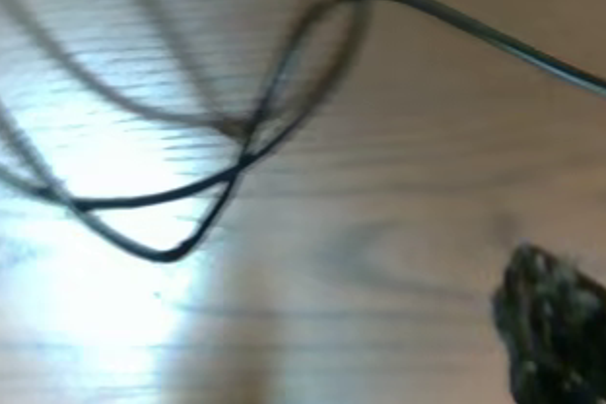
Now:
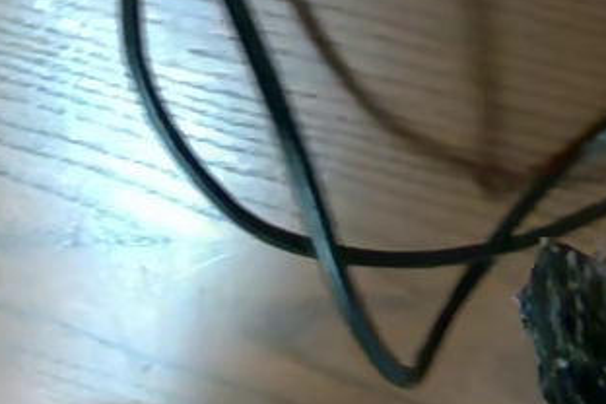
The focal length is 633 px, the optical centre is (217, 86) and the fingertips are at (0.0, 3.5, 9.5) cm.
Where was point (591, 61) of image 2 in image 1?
[246, 32]
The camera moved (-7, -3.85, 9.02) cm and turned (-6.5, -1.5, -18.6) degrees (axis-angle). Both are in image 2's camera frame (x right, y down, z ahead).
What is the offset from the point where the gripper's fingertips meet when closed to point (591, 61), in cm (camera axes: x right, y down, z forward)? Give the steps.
Match in image 1: (246, 32)
Lens distortion: small
With the camera's turn undone = (246, 32) rotated by (6.5, 1.5, 18.6) degrees = (291, -25)
Shift in x = 291 - 591 = -300 px
Pixels from centre = 291 - 217 = 74 px
Depth = (focal length * move right - pixels from centre * move ahead) / shift = (633 * (-7) - 74 * 9.02) / (-300) = (-4431 - 667.48) / (-300) = -5098.48 / (-300) = 17.0 cm
Right of the camera = (x - centre x) * depth / focal length = (591 - 217) * 17.0 / 633 = 10.0 cm
Down from the camera = (y - centre y) * depth / focal length = (61 - 86) * 17.0 / 633 = -0.7 cm
From the fingertips = (right, down, depth) - fingertips = (10.0, -0.7, 17.0) - (0.0, 3.5, 9.5) = (10.0, -4.2, 7.5) cm
Between the fingers? no
